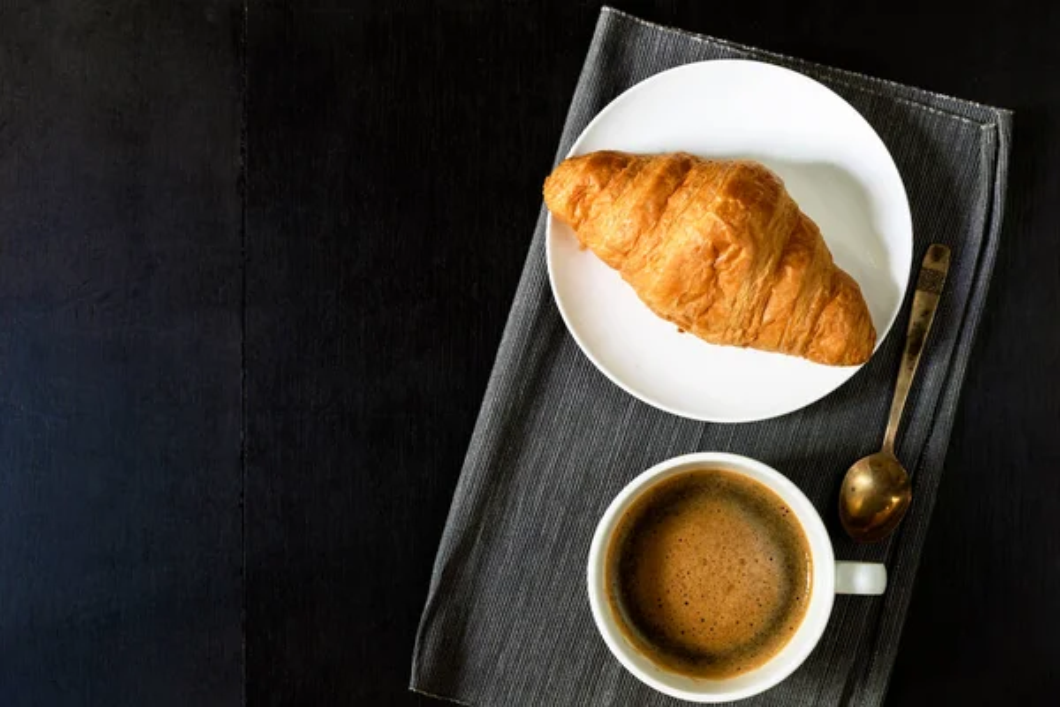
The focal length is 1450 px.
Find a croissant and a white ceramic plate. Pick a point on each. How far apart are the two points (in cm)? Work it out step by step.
Croissant: at (714, 251), depth ≈ 60.3 cm
White ceramic plate: at (811, 177), depth ≈ 63.3 cm
Difference in the image plane ≈ 5.8 cm
Depth difference = 63.3 − 60.3 = 3.0 cm
Distance = √(difference in the image plane² + depth difference²) = √(5.8² + 3.0²) = 6.5 cm
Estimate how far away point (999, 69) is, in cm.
67.5
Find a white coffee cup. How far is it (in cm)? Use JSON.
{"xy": [815, 608], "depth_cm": 61.7}
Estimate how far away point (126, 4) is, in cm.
69.2
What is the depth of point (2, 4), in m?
0.690
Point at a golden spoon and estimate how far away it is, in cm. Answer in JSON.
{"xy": [882, 471], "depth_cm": 64.7}
